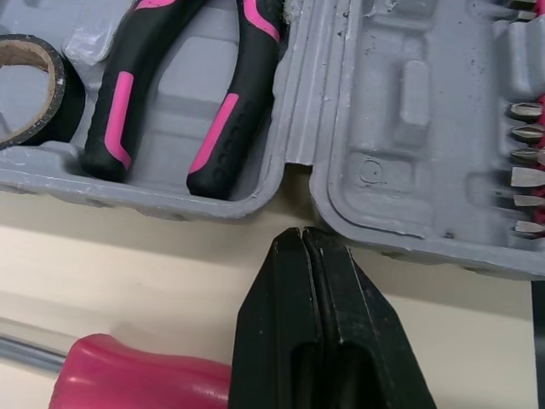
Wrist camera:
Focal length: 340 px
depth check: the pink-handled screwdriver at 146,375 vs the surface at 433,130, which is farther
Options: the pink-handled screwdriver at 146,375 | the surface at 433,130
the surface at 433,130
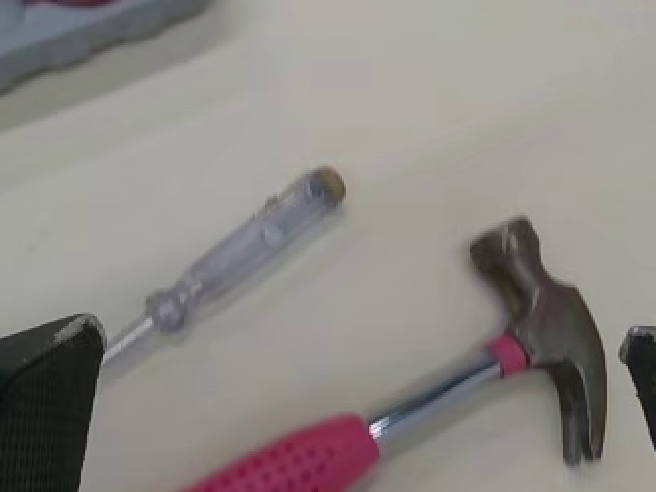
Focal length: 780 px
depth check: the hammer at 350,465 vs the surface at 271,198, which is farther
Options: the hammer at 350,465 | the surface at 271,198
the surface at 271,198
